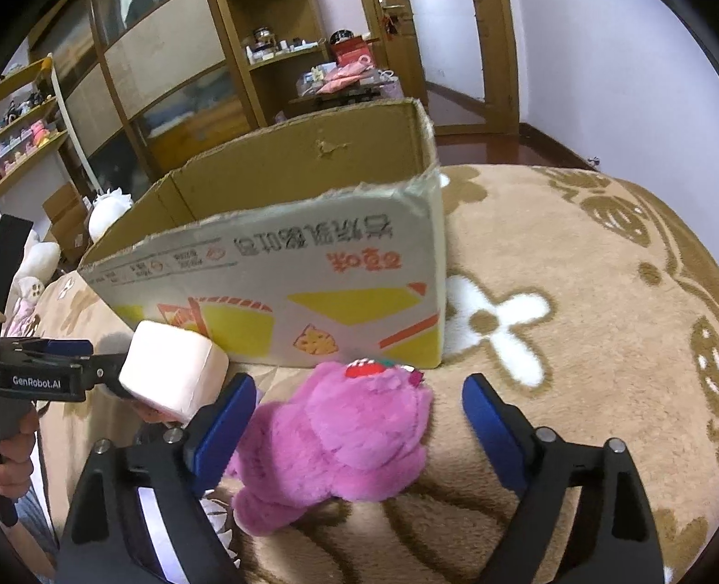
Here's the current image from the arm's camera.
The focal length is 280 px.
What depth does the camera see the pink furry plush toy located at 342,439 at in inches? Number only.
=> 3.9
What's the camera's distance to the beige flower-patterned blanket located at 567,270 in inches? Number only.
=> 6.5
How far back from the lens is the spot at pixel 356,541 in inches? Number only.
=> 3.7
